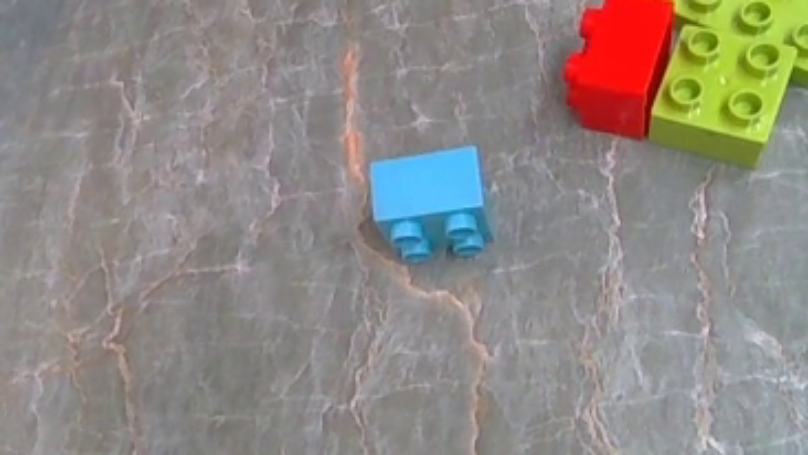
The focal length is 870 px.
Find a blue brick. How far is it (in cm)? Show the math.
Location: (427, 202)
Opposite edges: (372, 215), (483, 199)
Apparent size = sqrt((483 - 372)^2 + (215 - 199)^2) = 112 px
Real size: about 3.2 cm
Distance from the camera = focal length * real size / apparent size = 870 * 3.2 / 112 = 24.9 cm
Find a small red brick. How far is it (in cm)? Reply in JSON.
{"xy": [617, 67], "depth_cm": 24.9}
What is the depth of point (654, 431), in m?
0.237
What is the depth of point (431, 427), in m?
0.257
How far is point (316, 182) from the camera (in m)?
0.301
